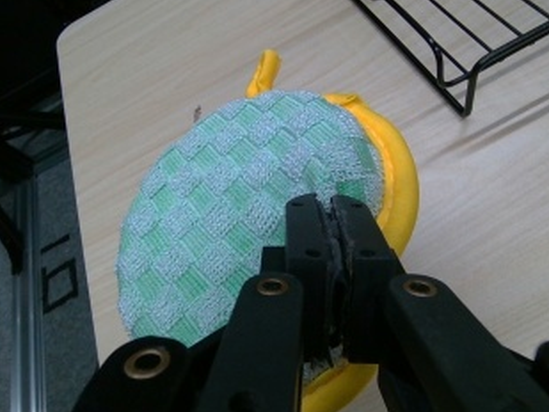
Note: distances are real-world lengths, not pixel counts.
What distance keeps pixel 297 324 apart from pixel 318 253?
21mm

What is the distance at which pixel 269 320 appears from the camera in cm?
6.3

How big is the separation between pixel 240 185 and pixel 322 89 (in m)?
0.167

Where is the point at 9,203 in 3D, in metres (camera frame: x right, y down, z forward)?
(-0.860, -0.008, 1.286)

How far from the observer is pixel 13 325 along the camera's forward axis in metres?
1.063

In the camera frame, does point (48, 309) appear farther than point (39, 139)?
No

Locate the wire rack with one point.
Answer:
(491, 38)

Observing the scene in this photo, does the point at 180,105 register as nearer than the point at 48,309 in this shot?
Yes

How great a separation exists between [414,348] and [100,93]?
1.184 feet

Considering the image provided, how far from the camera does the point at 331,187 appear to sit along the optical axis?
11.9 cm

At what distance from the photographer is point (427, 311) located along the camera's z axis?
0.064 metres

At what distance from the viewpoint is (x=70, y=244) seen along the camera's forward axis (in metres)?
1.126

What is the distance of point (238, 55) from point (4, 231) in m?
1.145

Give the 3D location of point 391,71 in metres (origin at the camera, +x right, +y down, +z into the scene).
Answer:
(0.080, -0.091, 0.258)

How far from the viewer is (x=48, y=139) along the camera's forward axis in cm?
137.2

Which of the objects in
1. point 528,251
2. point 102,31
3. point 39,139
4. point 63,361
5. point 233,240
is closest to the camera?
point 233,240

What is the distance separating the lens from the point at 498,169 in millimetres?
206

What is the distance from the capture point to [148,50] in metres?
0.355
